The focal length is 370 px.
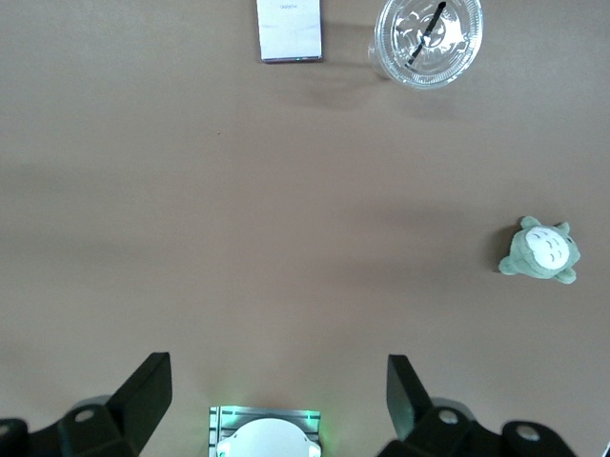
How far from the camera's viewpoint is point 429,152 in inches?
20.29

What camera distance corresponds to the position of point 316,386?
63.9cm

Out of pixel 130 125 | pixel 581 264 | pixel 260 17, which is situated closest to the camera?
pixel 260 17

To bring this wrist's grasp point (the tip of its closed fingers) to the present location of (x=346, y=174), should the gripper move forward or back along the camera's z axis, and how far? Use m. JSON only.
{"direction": "forward", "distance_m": 0.357}

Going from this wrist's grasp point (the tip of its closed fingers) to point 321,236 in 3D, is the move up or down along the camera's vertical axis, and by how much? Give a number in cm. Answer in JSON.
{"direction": "up", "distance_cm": 5.0}

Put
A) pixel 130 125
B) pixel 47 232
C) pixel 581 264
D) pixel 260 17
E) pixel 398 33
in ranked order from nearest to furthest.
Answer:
pixel 398 33, pixel 260 17, pixel 130 125, pixel 47 232, pixel 581 264

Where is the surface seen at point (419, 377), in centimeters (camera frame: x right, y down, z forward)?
(19.7, 25.9, 64.3)

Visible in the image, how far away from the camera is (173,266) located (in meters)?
0.553

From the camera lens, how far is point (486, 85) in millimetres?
489

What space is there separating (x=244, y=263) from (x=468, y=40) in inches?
15.68

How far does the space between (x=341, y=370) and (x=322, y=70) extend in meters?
0.475

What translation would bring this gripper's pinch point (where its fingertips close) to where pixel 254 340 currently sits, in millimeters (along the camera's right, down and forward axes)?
(-76, 121, 438)

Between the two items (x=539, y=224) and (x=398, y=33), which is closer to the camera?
(x=398, y=33)

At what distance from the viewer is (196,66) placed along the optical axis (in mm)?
466

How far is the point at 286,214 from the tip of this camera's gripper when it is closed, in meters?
0.381

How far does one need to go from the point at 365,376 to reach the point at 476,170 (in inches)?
15.10

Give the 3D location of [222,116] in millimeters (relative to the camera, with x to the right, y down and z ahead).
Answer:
(-112, -150, 487)

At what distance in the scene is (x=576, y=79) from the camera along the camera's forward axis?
1.612ft

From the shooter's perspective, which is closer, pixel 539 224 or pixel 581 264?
pixel 539 224

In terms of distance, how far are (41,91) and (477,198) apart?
0.610 meters

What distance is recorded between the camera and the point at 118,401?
0.114 metres

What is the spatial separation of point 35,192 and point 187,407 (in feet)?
1.382

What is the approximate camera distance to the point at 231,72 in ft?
1.545

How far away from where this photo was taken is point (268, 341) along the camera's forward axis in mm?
604

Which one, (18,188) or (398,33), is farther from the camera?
(18,188)

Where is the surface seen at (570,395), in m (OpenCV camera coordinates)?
(0.482, 0.304, 0.670)

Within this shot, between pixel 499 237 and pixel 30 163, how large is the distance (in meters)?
0.682
